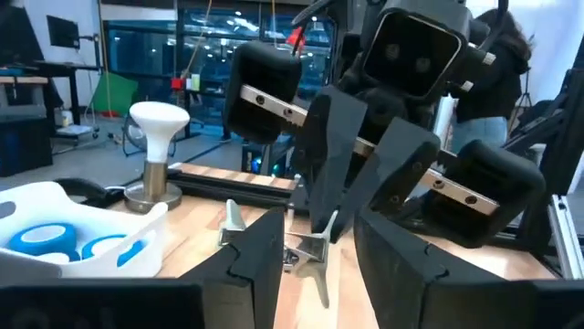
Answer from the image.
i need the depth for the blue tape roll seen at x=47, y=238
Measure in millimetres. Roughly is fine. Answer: 352 mm.
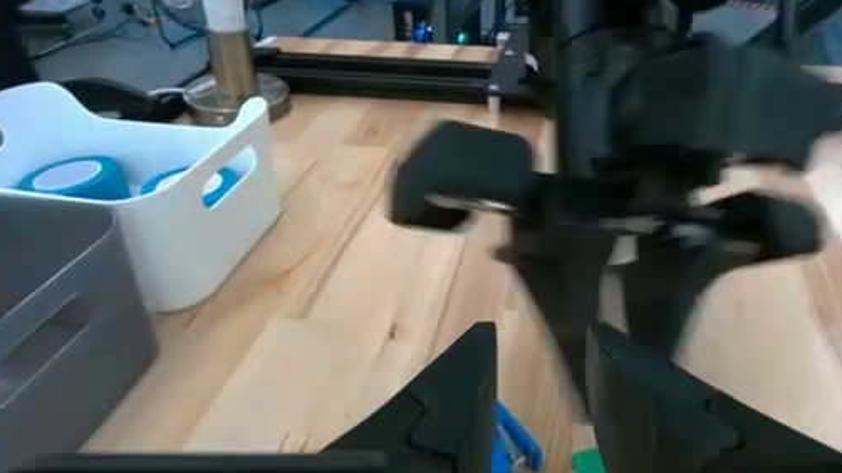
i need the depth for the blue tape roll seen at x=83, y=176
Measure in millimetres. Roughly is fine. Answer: 379 mm.
